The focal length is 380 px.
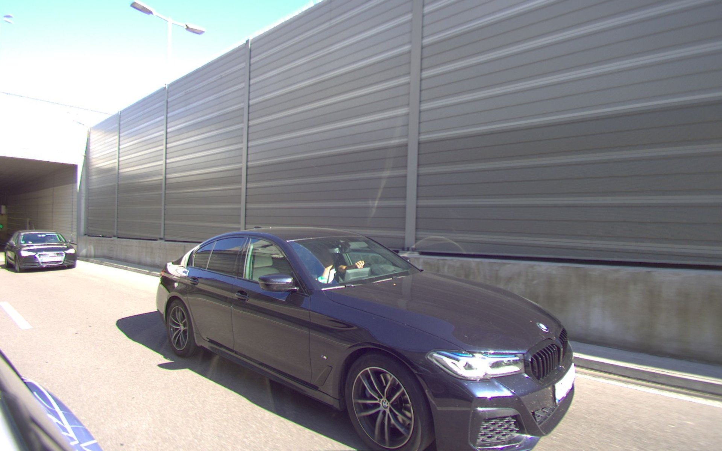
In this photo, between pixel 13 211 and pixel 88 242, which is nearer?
pixel 88 242

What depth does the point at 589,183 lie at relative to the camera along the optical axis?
4.41m

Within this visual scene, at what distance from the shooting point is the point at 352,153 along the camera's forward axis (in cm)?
690

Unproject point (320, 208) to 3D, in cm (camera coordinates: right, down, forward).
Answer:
(-69, -31, 747)

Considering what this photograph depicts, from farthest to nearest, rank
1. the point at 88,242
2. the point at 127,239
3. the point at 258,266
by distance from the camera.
1. the point at 88,242
2. the point at 127,239
3. the point at 258,266

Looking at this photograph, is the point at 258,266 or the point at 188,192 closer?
the point at 258,266

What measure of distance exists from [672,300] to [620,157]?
1.55 metres

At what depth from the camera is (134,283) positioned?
9967mm

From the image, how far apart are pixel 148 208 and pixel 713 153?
48.5 ft

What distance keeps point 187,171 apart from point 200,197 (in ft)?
3.86

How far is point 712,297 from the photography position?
11.7ft

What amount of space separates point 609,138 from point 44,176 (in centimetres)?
3140

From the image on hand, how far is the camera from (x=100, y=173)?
58.3ft

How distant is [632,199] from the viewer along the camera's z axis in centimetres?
413

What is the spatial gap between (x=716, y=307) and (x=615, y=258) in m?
0.94

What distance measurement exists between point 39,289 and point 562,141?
1171cm

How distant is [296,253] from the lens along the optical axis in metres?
4.99

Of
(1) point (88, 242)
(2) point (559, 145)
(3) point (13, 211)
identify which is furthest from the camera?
(3) point (13, 211)

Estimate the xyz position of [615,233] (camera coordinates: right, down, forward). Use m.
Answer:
(2.95, 0.10, 4.26)

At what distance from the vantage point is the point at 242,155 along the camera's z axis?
30.7ft

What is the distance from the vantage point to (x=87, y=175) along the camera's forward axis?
63.2ft

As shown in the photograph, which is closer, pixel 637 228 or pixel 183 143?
pixel 637 228

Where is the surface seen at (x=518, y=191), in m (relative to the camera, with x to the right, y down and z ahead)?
(2.15, -0.42, 4.96)
